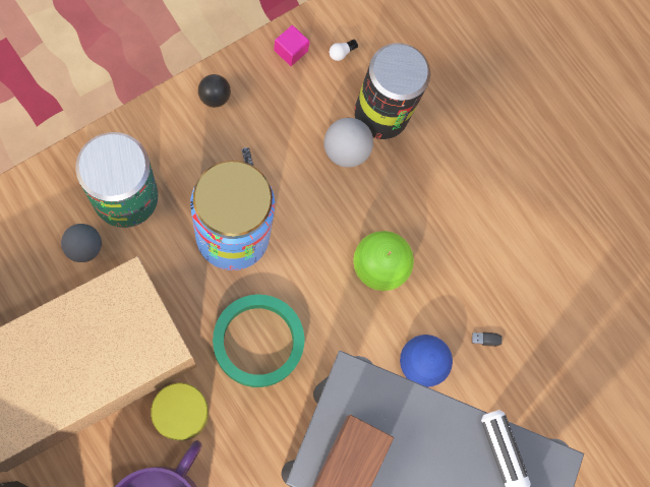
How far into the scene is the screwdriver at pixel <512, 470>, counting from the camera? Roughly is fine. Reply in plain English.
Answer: The camera is 26 in from the screwdriver at pixel <512, 470>.
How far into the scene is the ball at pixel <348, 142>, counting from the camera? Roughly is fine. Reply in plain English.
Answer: The camera is 37 in from the ball at pixel <348, 142>.
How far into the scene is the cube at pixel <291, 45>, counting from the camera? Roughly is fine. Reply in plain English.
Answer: The camera is 39 in from the cube at pixel <291, 45>.
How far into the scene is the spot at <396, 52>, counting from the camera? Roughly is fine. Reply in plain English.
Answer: The camera is 35 in from the spot at <396, 52>.
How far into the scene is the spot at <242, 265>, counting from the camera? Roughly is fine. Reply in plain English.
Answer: The camera is 36 in from the spot at <242, 265>.
